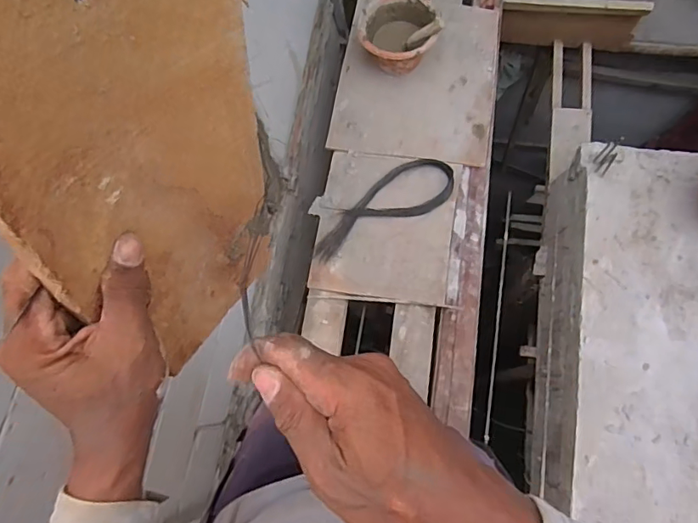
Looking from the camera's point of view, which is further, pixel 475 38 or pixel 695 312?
pixel 475 38

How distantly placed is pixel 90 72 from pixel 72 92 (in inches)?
0.48

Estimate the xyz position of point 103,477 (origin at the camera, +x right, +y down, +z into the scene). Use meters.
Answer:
(-0.148, 0.130, 0.321)

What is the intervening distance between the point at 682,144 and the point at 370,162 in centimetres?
128.4

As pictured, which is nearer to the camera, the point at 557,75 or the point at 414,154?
the point at 414,154

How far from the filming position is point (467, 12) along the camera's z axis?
5.759ft

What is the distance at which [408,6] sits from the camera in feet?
5.21

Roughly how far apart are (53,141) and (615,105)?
2.70 metres

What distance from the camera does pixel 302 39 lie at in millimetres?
1649

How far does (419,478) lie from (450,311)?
122.7 cm

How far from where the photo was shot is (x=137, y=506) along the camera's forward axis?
34.3cm

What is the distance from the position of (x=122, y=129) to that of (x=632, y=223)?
61.70 inches

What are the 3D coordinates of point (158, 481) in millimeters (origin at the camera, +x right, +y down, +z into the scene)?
(-414, 480, 1155)

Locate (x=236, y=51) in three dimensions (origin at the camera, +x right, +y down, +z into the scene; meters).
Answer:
(-0.069, -0.129, 0.306)

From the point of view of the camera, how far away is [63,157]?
238mm

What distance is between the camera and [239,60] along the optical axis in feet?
1.03

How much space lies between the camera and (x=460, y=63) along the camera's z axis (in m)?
1.66

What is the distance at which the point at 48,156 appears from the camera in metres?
0.23

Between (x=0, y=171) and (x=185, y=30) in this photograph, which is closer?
(x=0, y=171)

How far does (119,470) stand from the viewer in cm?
32.3

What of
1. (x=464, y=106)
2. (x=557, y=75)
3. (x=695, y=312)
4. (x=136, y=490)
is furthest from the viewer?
(x=557, y=75)

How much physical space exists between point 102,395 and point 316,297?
3.906 feet

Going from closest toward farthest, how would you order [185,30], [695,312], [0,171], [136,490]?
1. [0,171]
2. [185,30]
3. [136,490]
4. [695,312]
